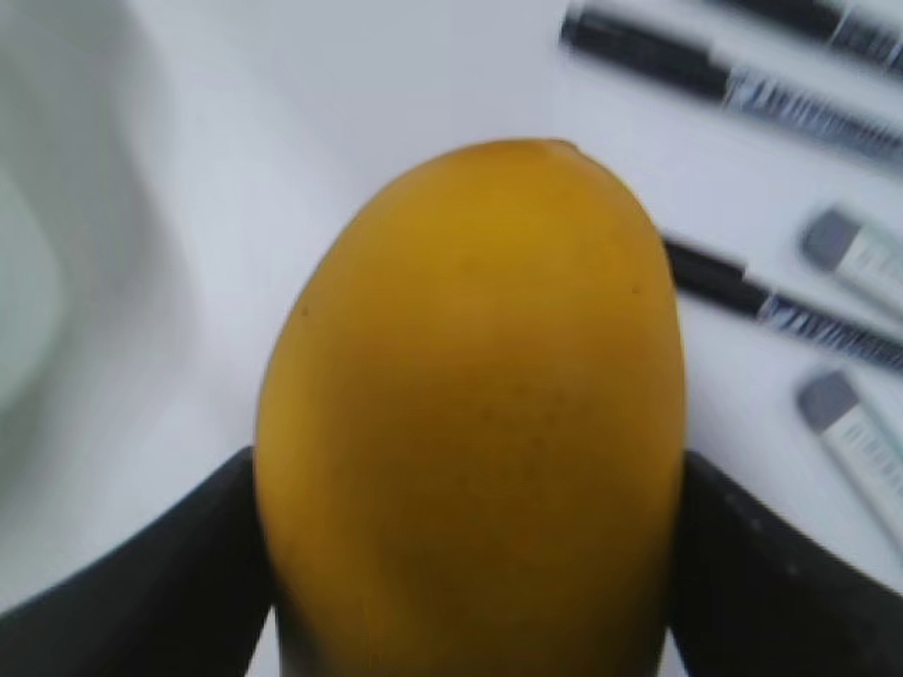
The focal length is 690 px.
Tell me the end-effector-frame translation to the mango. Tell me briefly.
0.0 cm to the right, 3.3 cm up and 3.0 cm back from the fingertips.
